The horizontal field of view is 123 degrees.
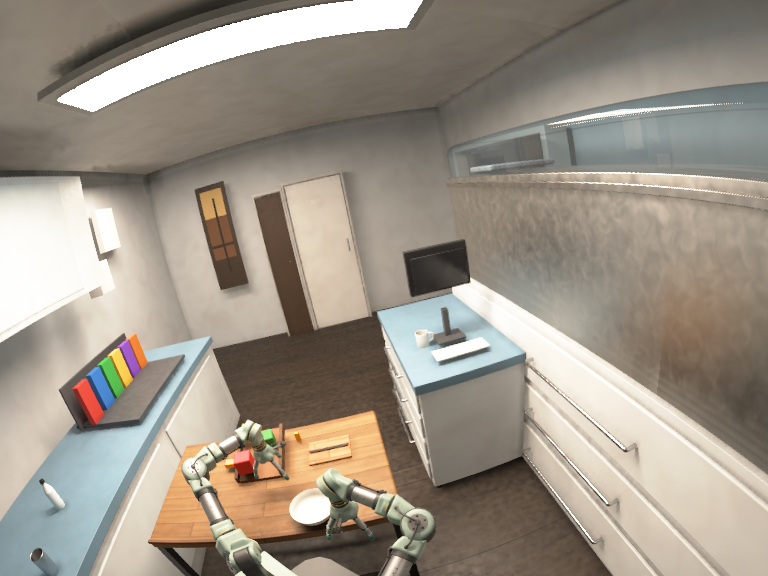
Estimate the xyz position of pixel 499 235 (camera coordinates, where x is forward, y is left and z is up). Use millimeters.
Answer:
(1970, -667, 303)

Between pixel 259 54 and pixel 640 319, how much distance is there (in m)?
2.43

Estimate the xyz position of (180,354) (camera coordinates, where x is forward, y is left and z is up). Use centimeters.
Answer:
(272.3, 177.3, -57.9)

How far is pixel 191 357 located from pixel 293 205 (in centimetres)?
271.1

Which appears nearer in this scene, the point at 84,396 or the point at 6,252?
the point at 6,252

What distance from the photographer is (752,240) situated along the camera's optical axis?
522 millimetres

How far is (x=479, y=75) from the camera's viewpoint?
324.4cm

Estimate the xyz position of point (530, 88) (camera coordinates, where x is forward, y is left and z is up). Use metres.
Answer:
(2.631, -1.297, 1.766)

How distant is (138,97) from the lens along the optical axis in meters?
1.75

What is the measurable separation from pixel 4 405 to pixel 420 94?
5.06 meters

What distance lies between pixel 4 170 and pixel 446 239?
218.02 inches

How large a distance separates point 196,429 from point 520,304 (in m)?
2.38

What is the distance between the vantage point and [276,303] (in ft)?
16.99

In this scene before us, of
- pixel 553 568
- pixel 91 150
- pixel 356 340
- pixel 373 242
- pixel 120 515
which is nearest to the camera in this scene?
pixel 120 515

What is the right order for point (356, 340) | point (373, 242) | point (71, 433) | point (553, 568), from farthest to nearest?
1. point (373, 242)
2. point (356, 340)
3. point (71, 433)
4. point (553, 568)

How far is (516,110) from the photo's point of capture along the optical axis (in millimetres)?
2968

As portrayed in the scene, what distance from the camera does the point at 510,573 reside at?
134.9 centimetres

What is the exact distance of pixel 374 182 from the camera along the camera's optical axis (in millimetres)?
4975

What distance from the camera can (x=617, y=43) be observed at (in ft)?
5.04

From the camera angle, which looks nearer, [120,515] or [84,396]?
[120,515]

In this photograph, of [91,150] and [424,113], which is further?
[424,113]

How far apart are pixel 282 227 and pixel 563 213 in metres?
4.07

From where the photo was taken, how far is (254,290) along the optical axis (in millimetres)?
5067
